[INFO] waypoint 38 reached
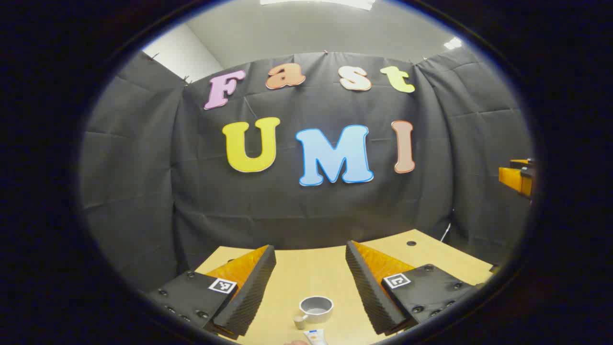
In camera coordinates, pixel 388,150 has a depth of 86 centimetres.
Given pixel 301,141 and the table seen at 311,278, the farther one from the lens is pixel 301,141.
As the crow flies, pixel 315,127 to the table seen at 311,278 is 90 centimetres.
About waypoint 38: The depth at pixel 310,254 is 73 centimetres.
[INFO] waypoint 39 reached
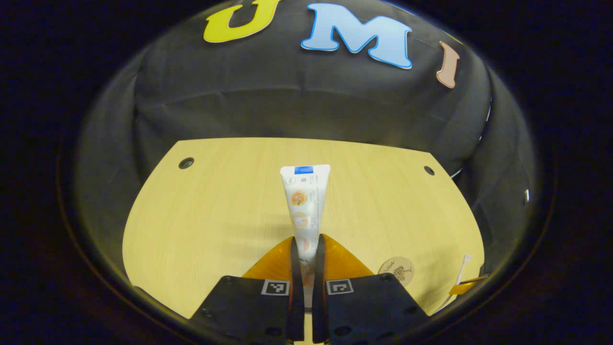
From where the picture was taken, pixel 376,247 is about 28 centimetres away.
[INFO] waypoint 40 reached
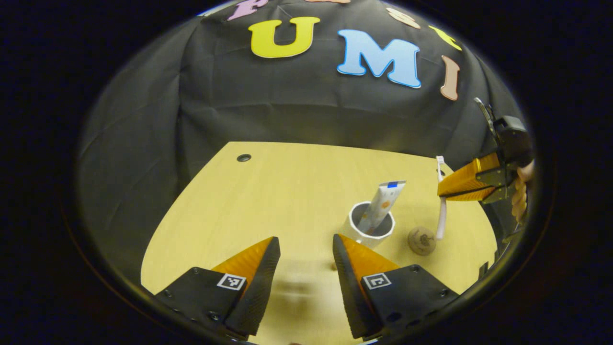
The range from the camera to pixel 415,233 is 31 centimetres.
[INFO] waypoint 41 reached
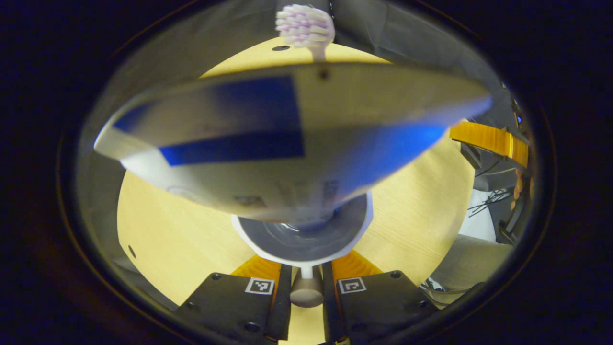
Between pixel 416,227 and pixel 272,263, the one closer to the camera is pixel 272,263.
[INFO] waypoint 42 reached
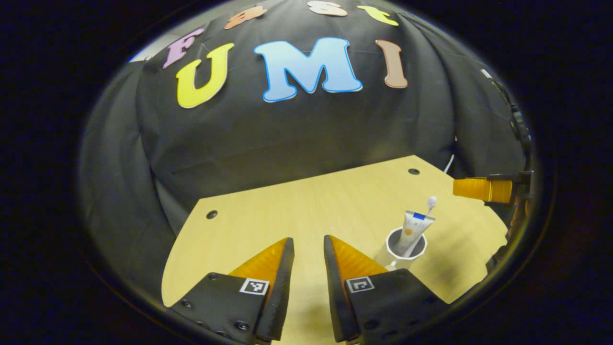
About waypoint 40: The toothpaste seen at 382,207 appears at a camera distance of 22 centimetres.
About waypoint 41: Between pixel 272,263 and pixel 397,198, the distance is 20 centimetres.
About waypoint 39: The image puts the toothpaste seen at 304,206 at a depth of 10 centimetres.
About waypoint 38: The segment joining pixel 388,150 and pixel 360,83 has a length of 57 centimetres.
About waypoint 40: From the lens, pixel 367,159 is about 64 centimetres away.
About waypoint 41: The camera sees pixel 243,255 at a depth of 22 centimetres.
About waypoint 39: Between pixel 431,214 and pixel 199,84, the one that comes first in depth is pixel 431,214.
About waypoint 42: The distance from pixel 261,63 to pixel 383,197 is 79 centimetres.
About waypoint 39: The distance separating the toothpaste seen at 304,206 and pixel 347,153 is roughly 50 centimetres.
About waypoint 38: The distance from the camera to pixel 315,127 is 87 centimetres.
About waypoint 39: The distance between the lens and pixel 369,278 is 6 centimetres.
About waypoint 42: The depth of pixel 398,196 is 53 centimetres.
